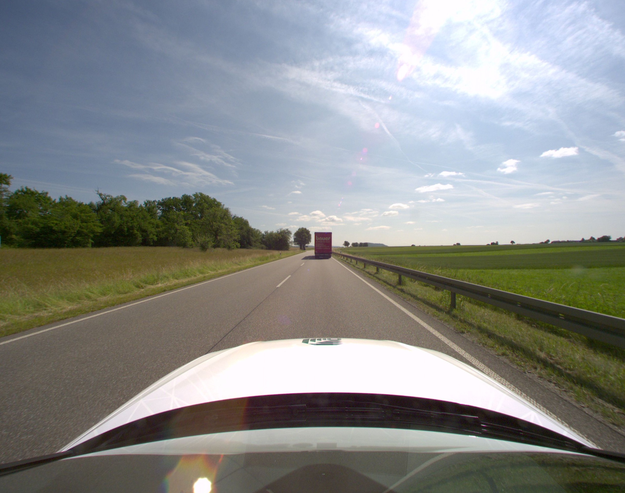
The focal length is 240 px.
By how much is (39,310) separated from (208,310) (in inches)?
208

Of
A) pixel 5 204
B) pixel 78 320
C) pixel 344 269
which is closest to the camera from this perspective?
pixel 78 320

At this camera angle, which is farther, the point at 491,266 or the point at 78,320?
the point at 491,266

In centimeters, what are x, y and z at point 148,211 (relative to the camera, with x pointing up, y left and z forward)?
(1124, 5297, 7907)

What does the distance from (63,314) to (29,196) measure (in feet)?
286

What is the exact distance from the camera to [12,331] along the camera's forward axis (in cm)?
490

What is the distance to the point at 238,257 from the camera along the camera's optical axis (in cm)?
3335

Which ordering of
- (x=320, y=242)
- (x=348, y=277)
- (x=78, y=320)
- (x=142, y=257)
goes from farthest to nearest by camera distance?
(x=320, y=242) > (x=142, y=257) > (x=348, y=277) > (x=78, y=320)

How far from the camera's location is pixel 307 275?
13.5 m

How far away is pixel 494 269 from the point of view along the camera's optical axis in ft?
114

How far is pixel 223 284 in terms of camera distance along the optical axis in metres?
10.7

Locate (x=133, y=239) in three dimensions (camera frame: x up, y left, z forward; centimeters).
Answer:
(187, 4713, 6468)

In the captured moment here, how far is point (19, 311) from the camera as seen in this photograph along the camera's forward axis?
657 cm

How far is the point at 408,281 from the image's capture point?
35.3ft

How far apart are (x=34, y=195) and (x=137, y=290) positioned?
86616mm

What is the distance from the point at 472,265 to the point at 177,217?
73.4 meters

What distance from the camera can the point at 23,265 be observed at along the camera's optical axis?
18104 mm

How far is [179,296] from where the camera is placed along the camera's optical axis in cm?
820

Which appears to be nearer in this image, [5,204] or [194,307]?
[194,307]

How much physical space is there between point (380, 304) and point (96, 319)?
22.4 feet

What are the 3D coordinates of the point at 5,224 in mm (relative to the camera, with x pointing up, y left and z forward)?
(4870, 67459, 54647)

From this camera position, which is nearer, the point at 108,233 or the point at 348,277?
the point at 348,277

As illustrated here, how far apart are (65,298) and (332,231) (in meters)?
29.0
